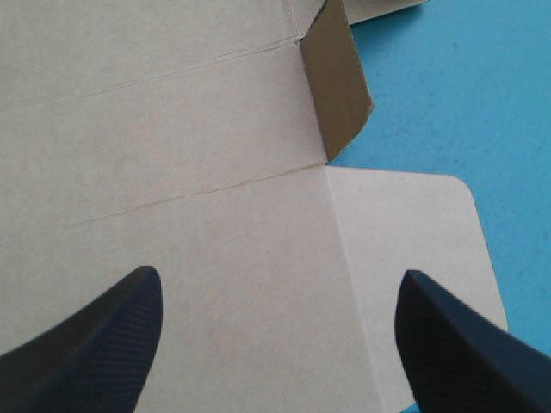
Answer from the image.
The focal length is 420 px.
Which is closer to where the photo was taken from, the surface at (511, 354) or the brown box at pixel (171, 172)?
Comparing the surface at (511, 354) and the brown box at pixel (171, 172), the smaller distance from the camera belongs to the surface at (511, 354).
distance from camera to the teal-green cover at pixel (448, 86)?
The teal-green cover at pixel (448, 86) sits 32.2cm from the camera.
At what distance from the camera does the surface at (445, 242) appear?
The distance from the camera to the surface at (445, 242) comes out to 30.9cm.
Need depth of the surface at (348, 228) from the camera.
The depth at the surface at (348, 228) is 31.5cm.
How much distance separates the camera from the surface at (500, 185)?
Looking through the camera, the surface at (500, 185) is about 31.1cm away.
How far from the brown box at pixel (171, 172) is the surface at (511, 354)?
The surface at (511, 354) and the brown box at pixel (171, 172) sit about 28.1cm from each other.
